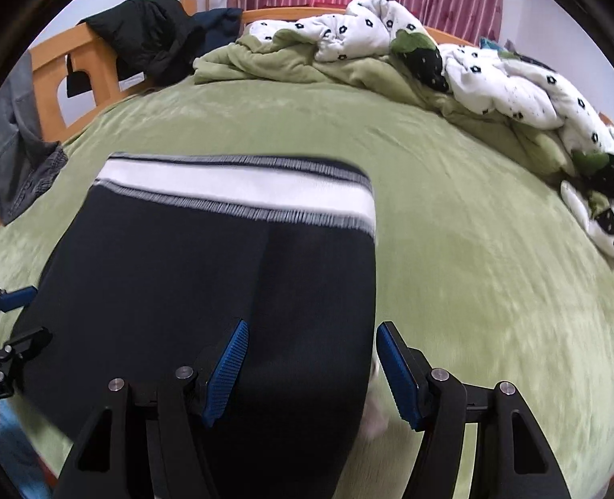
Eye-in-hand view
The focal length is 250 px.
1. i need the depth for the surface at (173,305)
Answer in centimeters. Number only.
12.7
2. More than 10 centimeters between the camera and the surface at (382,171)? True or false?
True
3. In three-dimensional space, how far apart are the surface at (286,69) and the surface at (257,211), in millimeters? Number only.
599
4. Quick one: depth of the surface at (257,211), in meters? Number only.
0.156
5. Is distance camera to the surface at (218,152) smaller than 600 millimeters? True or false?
True
